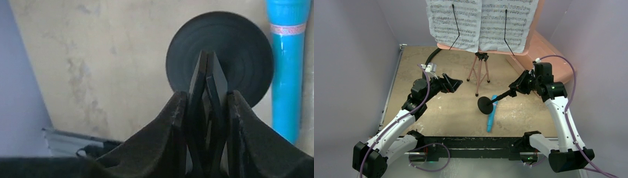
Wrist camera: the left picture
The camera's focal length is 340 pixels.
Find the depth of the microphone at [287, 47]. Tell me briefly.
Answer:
Roughly 32.2 cm from the viewpoint.
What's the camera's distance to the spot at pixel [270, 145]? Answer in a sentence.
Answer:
It's about 8.4 cm away.
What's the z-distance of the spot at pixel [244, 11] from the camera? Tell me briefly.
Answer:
Roughly 38.1 cm from the viewpoint.
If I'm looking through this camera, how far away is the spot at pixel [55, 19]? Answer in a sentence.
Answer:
Its depth is about 69.6 cm.
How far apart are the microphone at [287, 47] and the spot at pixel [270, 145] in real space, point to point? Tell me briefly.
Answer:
~26.5 cm
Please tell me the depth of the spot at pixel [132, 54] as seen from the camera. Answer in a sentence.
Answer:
I'd say 55.9 cm.
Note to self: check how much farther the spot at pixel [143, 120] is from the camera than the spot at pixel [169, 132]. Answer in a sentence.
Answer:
It's 51.0 cm deeper.
